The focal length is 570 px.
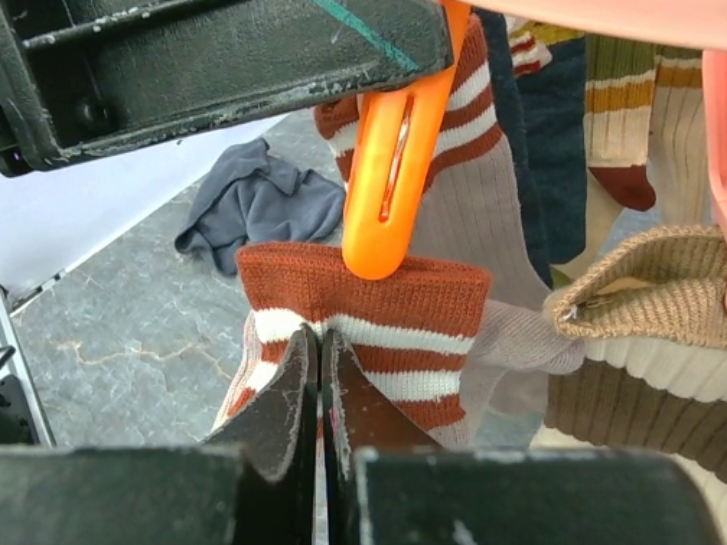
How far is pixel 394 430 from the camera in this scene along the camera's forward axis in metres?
0.085

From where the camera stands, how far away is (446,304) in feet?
0.460

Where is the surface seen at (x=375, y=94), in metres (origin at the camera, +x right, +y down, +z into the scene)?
(0.002, -0.036, 0.115)

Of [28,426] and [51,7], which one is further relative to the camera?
[28,426]

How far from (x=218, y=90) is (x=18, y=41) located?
0.037 m

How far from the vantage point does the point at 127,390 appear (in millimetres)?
595

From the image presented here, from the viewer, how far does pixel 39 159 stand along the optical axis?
0.108 m

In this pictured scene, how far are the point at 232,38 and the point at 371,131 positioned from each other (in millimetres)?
33

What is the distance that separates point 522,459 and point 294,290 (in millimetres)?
109

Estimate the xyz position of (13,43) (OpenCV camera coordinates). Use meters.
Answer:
(-0.064, -0.042, 0.098)

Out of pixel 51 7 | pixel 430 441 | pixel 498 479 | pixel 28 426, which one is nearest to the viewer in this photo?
pixel 498 479

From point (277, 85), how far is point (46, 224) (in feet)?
2.737

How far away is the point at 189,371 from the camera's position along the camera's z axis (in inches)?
23.23

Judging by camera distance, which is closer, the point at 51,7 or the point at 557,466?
the point at 557,466

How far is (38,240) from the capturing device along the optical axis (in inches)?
32.02

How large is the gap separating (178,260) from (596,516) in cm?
73.3

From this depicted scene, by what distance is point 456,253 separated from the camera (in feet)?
0.609

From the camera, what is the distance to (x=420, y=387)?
0.492ft

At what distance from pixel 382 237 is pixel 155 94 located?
0.186 ft

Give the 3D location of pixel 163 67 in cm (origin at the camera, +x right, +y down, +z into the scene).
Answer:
(-4.0, -4.1, 11.0)

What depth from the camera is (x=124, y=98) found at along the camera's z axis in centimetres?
11.3

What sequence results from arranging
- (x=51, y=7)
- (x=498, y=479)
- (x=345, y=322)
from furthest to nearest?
(x=345, y=322) > (x=51, y=7) > (x=498, y=479)

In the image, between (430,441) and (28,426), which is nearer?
(430,441)
